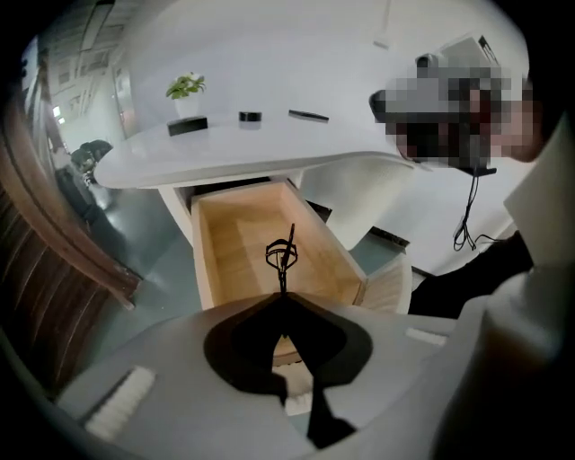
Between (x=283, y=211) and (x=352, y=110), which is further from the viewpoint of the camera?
(x=352, y=110)

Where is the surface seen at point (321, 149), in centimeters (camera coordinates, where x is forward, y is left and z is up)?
(14.6, -4.3, 9.4)

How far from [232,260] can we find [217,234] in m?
0.080

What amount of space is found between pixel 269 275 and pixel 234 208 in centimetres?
17.9

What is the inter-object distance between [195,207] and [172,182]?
0.577ft

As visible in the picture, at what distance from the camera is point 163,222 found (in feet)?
3.138

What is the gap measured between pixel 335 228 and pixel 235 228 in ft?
2.878

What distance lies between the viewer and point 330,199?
896 millimetres

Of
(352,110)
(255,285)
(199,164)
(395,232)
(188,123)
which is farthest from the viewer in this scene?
(395,232)

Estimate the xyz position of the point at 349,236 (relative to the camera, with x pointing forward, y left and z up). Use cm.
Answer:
(102.3, -52.0, -6.8)

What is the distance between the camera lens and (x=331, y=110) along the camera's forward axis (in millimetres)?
648

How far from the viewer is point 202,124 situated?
163 millimetres

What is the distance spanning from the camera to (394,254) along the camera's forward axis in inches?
44.09

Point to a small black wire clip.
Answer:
(280, 253)

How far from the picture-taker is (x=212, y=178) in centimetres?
9.8

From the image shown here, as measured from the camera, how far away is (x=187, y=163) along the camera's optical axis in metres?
0.086

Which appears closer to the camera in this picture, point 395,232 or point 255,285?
point 255,285

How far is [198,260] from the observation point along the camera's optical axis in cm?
17.8
